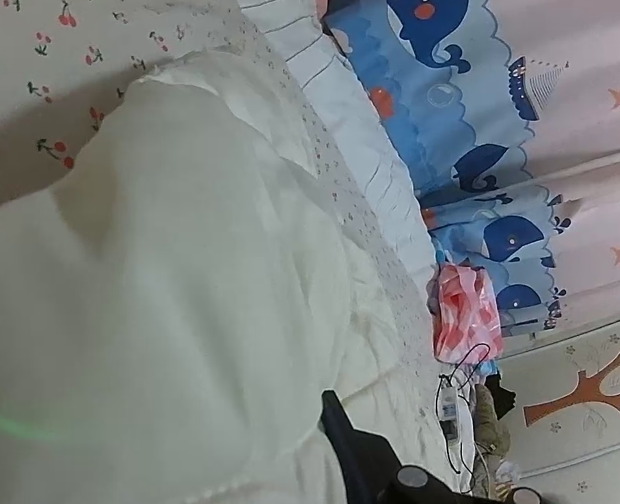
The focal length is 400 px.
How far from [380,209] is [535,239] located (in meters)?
0.705

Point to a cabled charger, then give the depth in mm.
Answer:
(449, 414), 1021 mm

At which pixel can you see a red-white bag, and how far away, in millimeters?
(462,316), 1050 millimeters

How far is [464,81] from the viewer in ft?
3.346

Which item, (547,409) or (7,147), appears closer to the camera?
(7,147)

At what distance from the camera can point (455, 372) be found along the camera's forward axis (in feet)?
3.618

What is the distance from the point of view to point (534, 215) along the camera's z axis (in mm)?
1159

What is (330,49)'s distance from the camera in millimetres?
810

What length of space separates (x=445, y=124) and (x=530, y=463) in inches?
58.62

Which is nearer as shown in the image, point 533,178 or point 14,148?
point 14,148

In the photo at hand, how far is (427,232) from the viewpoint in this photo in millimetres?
1135

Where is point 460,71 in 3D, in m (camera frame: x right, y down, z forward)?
(0.445, -0.511, 1.002)

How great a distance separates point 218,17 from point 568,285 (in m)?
1.634

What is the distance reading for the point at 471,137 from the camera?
1142 millimetres

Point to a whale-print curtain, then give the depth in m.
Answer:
(454, 29), 0.923 m

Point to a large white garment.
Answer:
[127,362]

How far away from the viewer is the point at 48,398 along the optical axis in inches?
2.17

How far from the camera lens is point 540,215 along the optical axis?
1.156 metres

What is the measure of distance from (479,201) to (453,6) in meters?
0.591

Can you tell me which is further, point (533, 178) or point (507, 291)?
point (507, 291)

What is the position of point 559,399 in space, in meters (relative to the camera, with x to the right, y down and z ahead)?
(1.276, 0.651, 1.614)
